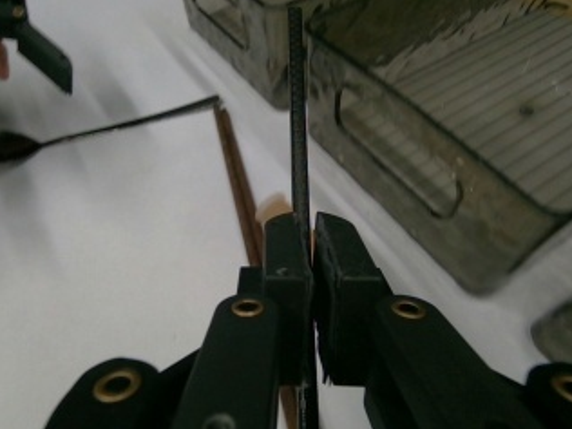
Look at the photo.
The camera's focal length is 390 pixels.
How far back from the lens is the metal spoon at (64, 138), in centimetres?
27.6 cm

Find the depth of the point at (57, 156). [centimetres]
26.7 cm

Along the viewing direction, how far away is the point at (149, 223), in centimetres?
23.3 cm

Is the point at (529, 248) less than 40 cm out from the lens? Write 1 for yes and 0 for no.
1

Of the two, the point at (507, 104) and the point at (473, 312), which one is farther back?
the point at (507, 104)

